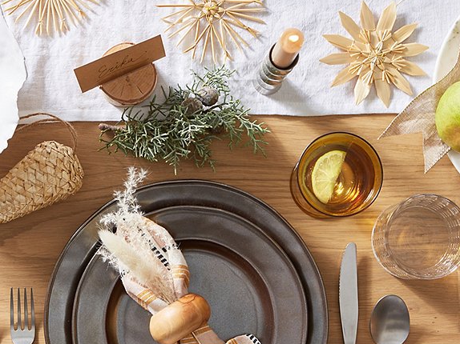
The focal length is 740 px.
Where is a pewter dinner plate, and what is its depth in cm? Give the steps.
Location: (219, 270)
Edges: (47, 337), (313, 262)
Span in the image = sqrt((313 - 47)^2 + (337 - 262)^2) = 276 px
Actual span: about 28.4 cm
Depth = focal length * actual span / span in the image = 740 * 28.4 / 276 = 76.1 cm
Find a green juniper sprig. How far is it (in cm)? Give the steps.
Location: (185, 123)
Edges: (102, 138), (262, 123)
Span in the image = sqrt((262 - 102)^2 + (138 - 123)^2) = 161 px
Actual span: about 16.7 cm
Depth = focal length * actual span / span in the image = 740 * 16.7 / 161 = 76.8 cm
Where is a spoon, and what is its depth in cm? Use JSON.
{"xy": [389, 342], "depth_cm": 78.8}
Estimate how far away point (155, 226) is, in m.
0.744
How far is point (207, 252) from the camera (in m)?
0.783
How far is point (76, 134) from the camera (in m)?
0.789
